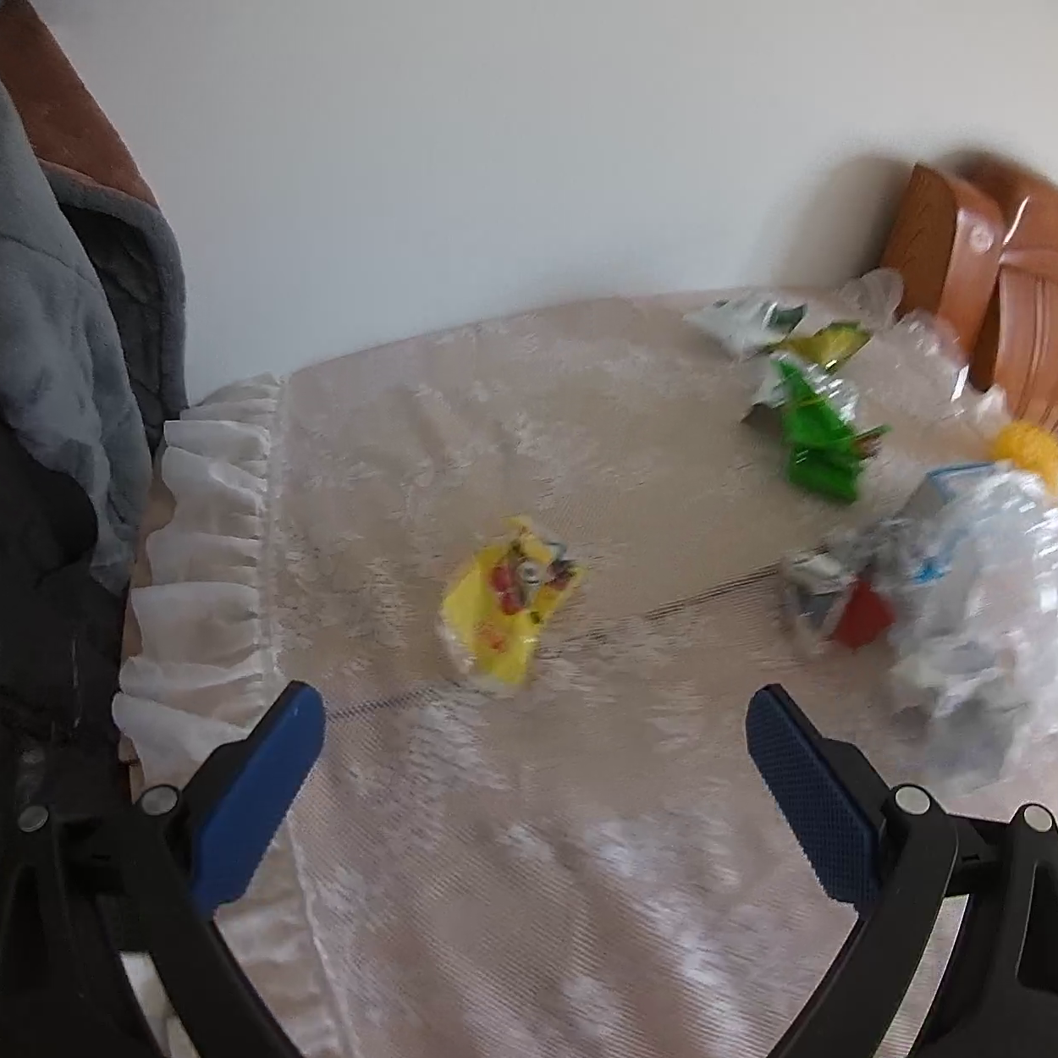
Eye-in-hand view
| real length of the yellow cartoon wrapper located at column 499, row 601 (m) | 0.070 |
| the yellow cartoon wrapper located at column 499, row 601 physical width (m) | 0.043 |
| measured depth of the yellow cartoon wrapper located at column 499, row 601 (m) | 0.222 |
